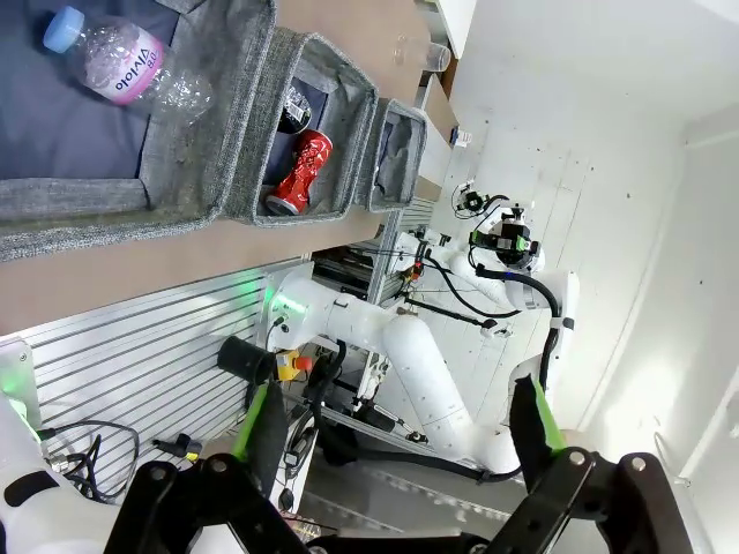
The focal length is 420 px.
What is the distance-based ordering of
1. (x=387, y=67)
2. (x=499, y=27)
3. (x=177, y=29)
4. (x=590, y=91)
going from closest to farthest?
(x=177, y=29), (x=387, y=67), (x=499, y=27), (x=590, y=91)

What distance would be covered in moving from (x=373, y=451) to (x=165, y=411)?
121.78 inches

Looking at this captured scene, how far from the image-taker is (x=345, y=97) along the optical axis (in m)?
0.631

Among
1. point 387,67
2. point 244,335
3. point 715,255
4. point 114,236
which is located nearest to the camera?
point 114,236

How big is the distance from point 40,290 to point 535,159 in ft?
11.514

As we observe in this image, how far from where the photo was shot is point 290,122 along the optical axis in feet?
1.579

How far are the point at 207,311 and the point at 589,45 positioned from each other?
3.071 metres

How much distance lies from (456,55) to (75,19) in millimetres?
1493

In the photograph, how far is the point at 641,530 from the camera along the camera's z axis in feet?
0.238

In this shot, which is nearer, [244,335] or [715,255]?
[244,335]

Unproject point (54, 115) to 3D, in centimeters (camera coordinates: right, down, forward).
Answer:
(-23.7, -12.4, 22.8)

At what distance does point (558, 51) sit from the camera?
2689mm

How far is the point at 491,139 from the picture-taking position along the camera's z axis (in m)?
3.287

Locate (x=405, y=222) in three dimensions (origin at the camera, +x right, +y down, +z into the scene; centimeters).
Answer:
(17.7, -33.9, 229.9)

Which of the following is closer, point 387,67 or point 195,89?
point 195,89

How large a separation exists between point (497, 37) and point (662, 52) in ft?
4.392

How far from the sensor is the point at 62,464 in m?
0.438

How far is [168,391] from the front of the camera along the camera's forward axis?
708 mm

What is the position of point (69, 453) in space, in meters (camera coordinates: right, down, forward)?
(-0.455, 0.254, 0.471)

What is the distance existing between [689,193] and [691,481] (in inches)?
87.09

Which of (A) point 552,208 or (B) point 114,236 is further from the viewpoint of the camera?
(A) point 552,208

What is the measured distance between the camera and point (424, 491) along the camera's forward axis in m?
3.451

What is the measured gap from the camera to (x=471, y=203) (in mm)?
1950
